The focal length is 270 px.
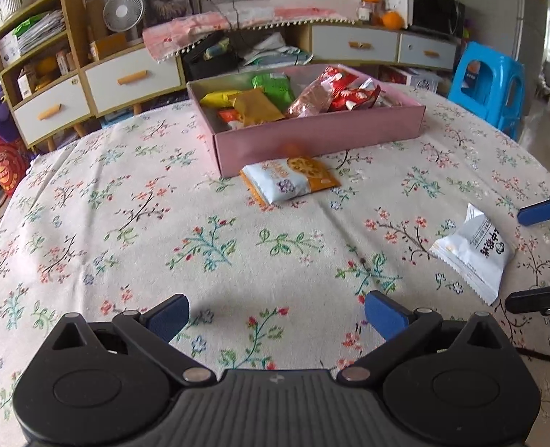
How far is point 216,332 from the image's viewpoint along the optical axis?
14.2 cm

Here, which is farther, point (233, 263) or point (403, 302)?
point (233, 263)

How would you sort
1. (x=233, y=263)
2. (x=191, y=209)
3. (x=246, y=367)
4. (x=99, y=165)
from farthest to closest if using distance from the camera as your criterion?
(x=99, y=165) → (x=191, y=209) → (x=233, y=263) → (x=246, y=367)

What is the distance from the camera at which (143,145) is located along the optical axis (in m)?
0.303

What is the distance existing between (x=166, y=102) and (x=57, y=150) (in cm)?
73.3

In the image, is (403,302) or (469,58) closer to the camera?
(403,302)

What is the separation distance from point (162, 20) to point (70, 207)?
114.3 centimetres

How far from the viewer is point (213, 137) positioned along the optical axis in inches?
8.18

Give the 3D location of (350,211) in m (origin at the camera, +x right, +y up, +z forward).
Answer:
(0.059, 0.010, 0.206)

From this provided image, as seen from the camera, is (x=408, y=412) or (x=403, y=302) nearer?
(x=408, y=412)

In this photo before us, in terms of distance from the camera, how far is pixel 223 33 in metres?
0.835

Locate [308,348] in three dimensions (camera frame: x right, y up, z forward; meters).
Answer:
(0.018, -0.067, 0.133)

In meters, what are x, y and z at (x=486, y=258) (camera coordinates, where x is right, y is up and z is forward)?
(0.148, -0.023, 0.144)

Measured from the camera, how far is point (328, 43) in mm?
961

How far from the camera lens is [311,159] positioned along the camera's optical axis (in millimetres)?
244

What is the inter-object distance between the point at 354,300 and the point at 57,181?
37.2 centimetres

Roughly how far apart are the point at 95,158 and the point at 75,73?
83.4 centimetres

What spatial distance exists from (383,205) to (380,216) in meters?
0.014

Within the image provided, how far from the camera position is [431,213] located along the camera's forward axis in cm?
20.3

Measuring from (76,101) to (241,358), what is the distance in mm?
1157

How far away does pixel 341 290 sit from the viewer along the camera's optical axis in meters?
0.157

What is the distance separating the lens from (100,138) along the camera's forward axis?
0.338 meters

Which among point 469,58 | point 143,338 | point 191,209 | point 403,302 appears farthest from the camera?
point 469,58
